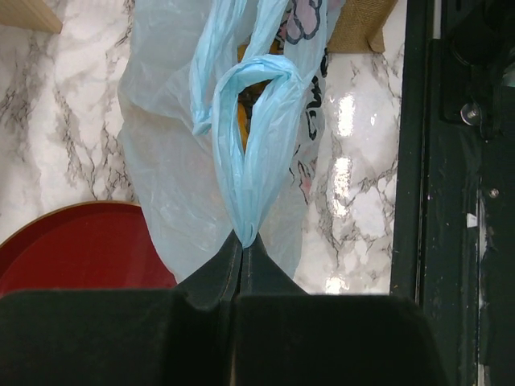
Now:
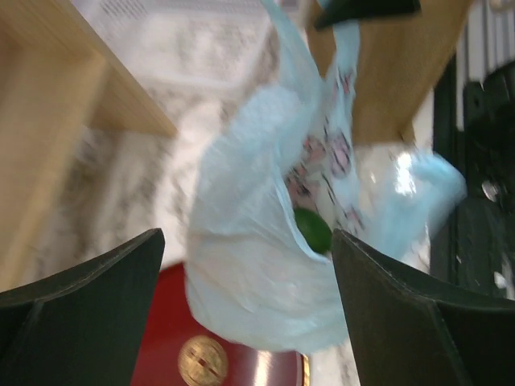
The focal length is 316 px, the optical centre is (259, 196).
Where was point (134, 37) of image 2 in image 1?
out of view
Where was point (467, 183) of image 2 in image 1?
[442, 105]
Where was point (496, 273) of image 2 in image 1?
[469, 216]
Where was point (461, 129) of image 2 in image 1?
[438, 38]
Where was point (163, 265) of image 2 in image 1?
[44, 214]
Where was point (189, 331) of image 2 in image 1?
hidden
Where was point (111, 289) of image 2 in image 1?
on the gripper
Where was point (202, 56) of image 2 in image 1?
out of view
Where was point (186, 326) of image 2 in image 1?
hidden
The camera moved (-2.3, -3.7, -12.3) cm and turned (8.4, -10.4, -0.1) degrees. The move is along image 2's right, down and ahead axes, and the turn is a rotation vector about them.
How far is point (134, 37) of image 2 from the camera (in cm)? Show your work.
Match in image 1: out of view, so can't triangulate
Estimated depth ≈ 66.9 cm
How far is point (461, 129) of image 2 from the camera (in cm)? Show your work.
Match in image 1: (438, 38)
Lens distortion: small
Corrected for the turn = (438, 38) rotated by (-8.4, 10.4, 0.1) degrees = (508, 77)
Disparity in y = 77 − 129 = -52 px
Pixels from centre = 77 − 196 = -119 px
Depth = (focal length × move down − pixels from centre × move ahead) ÷ disparity = (316 × (-3.7) − (-119) × (-12.3)) ÷ (-52) = (-1169.2 − 1463.7) ÷ (-52) = -2632.9 ÷ (-52) = 50.6 cm
